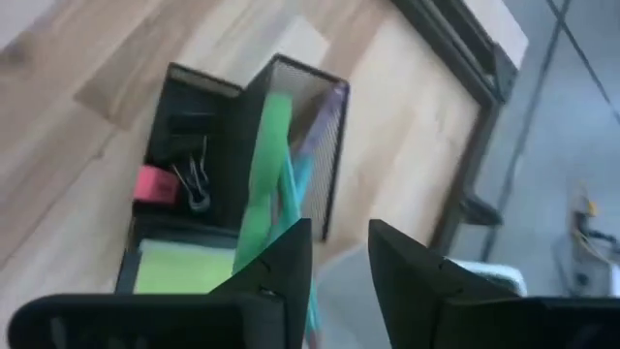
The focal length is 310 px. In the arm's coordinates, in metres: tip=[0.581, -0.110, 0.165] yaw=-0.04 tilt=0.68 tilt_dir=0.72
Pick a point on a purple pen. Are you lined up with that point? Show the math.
Purple pen: pixel (331, 105)
Spot straight below the gripper: (222, 216)
Offset right in the image ≈ 0.042 m
Offset up in the image ≈ 0.071 m
Image right, in the arm's axes = (cos(yaw), sin(yaw)) = (cos(-0.04), sin(-0.04)) = (0.999, -0.040)
Image up, in the arm's axes = (-sin(yaw), cos(yaw)) = (0.040, 0.999)
Move = offset right × image right + offset up × image up = 0.042 × (0.999, -0.040) + 0.071 × (0.040, 0.999) = (0.045, 0.069) m
Goal = tip + move = (0.581, -0.110) + (0.045, 0.069) = (0.626, -0.041) m
Distance to move = √(0.045² + 0.069²) = 0.082 m
Lined up (within 0.02 m)? 0.082 ≥ 0.02, so no
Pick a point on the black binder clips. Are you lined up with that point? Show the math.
Black binder clips: pixel (195, 179)
Spot straight below the gripper: (222, 216)
Offset right in the image ≈ -0.019 m
Offset up in the image ≈ 0.028 m
Image right, in the arm's axes = (cos(yaw), sin(yaw)) = (cos(-0.04), sin(-0.04)) = (0.999, -0.040)
Image up, in the arm's axes = (-sin(yaw), cos(yaw)) = (0.040, 0.999)
Move = offset right × image right + offset up × image up = -0.019 × (0.999, -0.040) + 0.028 × (0.040, 0.999) = (-0.018, 0.029) m
Goal = tip + move = (0.581, -0.110) + (-0.018, 0.029) = (0.563, -0.081) m
Distance to move = √((-0.018)² + 0.029²) = 0.034 m
Lined up (within 0.02 m)? 0.034 ≥ 0.02, so no
